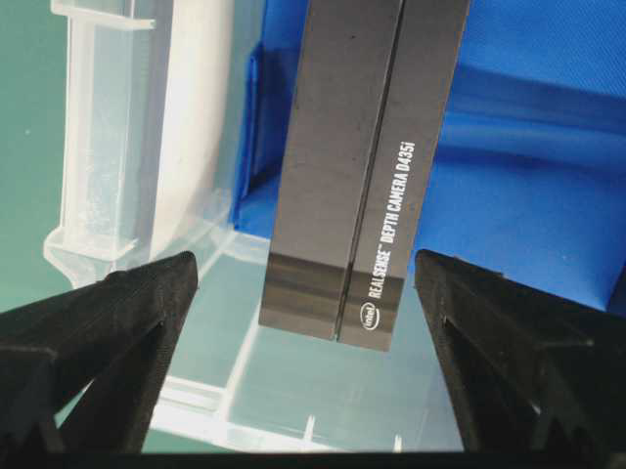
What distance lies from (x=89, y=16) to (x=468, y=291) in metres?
0.127

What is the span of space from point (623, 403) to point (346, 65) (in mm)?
158

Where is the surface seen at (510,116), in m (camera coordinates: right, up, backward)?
(0.092, 0.058, -0.292)

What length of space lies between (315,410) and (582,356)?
16.0cm

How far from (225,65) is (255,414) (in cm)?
13.4

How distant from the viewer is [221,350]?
25.0 centimetres

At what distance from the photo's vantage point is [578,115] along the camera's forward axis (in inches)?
11.32

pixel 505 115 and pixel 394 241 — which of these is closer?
pixel 394 241

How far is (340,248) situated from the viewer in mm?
235

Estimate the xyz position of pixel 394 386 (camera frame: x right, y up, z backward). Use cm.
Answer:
(3.6, -6.0, -26.6)

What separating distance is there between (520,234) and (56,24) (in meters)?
0.241

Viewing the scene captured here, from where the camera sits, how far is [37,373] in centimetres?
8.8

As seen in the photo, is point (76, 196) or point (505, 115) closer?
point (76, 196)

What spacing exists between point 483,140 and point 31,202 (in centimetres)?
22.9

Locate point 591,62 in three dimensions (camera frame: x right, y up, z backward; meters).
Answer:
(0.123, 0.079, -0.277)

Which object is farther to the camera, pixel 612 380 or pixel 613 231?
pixel 613 231

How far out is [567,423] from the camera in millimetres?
89

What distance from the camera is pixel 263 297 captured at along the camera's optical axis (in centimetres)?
24.9

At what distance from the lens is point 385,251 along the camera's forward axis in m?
0.233

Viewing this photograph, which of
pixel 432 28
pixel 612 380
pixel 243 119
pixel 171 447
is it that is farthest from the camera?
pixel 171 447

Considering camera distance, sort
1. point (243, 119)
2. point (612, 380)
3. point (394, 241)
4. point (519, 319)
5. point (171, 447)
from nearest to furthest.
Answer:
point (612, 380)
point (519, 319)
point (394, 241)
point (243, 119)
point (171, 447)

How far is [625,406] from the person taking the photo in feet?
0.258

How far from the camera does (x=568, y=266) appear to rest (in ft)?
1.022
